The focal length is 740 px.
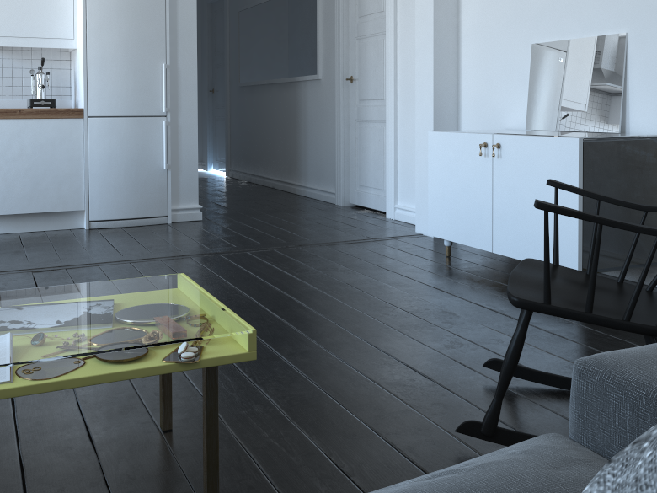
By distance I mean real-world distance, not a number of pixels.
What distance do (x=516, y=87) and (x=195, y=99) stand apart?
98.9 inches

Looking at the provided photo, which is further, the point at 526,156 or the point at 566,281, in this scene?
the point at 526,156

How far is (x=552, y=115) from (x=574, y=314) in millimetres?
2488

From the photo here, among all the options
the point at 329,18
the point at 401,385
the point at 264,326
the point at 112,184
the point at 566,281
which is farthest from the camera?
the point at 329,18

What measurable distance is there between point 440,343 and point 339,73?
4.09 m

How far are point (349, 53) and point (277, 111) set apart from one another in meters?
1.70

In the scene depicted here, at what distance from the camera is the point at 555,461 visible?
1065 mm

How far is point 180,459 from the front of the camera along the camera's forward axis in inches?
75.9

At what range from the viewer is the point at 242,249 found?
462 centimetres

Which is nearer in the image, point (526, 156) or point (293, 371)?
point (293, 371)

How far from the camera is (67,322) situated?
661 cm

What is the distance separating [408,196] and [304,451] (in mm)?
3838

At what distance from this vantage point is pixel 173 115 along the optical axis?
220 inches

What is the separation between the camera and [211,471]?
5.55 feet

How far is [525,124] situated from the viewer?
172 inches

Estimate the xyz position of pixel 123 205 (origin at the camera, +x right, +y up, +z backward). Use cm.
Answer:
(-151, 30, -546)

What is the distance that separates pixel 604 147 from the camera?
886 cm

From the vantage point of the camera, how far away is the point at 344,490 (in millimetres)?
1783

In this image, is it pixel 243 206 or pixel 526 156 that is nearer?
pixel 526 156

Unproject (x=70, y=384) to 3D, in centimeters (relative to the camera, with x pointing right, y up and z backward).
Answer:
(-49, -26, -145)

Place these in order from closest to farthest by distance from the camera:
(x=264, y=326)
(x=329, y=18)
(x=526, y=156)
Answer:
(x=264, y=326), (x=526, y=156), (x=329, y=18)

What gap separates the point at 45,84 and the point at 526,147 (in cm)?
373

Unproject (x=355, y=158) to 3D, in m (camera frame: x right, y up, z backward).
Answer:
(0.23, 0.77, -6.49)
